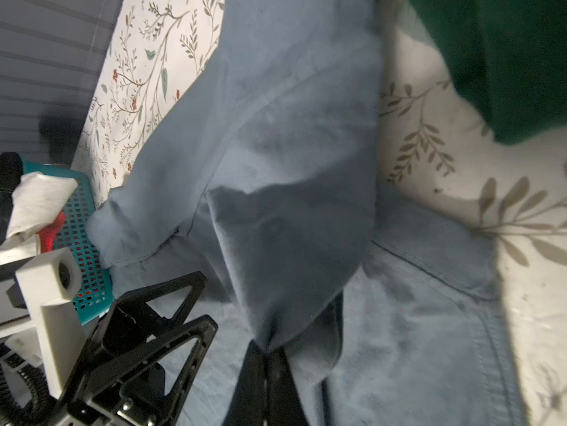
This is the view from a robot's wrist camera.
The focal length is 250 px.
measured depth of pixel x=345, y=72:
0.127 m
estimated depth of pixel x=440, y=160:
0.119 m
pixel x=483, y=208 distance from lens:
0.112 m
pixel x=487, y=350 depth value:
0.118 m
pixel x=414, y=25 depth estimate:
0.117 m
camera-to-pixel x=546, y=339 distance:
0.106 m
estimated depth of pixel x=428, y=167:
0.122 m
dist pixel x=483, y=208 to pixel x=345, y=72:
0.085 m
